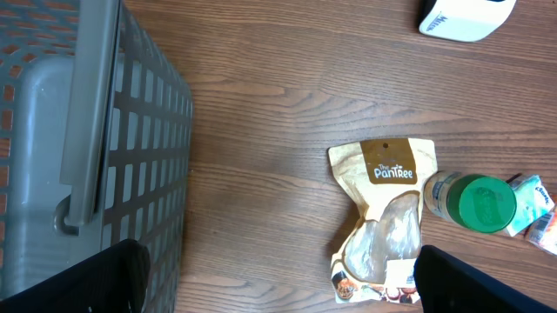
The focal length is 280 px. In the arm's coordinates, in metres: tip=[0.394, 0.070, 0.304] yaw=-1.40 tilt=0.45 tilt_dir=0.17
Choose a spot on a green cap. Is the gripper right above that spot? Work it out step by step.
Green cap: pixel (480, 199)
Where the gripper would land: (278, 179)
Gap right in the picture: about 0.231 m
Gap up in the picture: about -0.014 m
Picture right, in the arm's axes = (cos(yaw), sin(yaw)) = (cos(-1.40), sin(-1.40)) = (0.170, -0.985)
Picture up, in the arm's axes = (-sin(yaw), cos(yaw)) = (0.985, 0.170)
Move = gap right * picture right + gap up * picture up = 0.231 * (0.170, -0.985) + (-0.014) * (0.985, 0.170) = (0.025, -0.230) m
Target = tip + move = (0.394, 0.070) + (0.025, -0.230) = (0.419, -0.160) m
Distance to move = sqrt(0.025^2 + (-0.230)^2) = 0.231 m
Lined up (within 0.02 m)? 0.231 >= 0.02, so no
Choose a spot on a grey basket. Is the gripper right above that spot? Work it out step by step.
Grey basket: pixel (97, 107)
Where the gripper would land: (278, 179)
Gap right in the picture: about -0.086 m
Gap up in the picture: about 0.056 m
Picture right, in the arm's axes = (cos(yaw), sin(yaw)) = (cos(-1.40), sin(-1.40)) = (0.170, -0.985)
Picture up, in the arm's axes = (-sin(yaw), cos(yaw)) = (0.985, 0.170)
Move = gap right * picture right + gap up * picture up = -0.086 * (0.170, -0.985) + 0.056 * (0.985, 0.170) = (0.041, 0.094) m
Target = tip + move = (0.394, 0.070) + (0.041, 0.094) = (0.435, 0.164) m
Distance to move = sqrt(0.041^2 + 0.094^2) = 0.103 m
Lined up (within 0.02 m)? 0.103 >= 0.02, so no
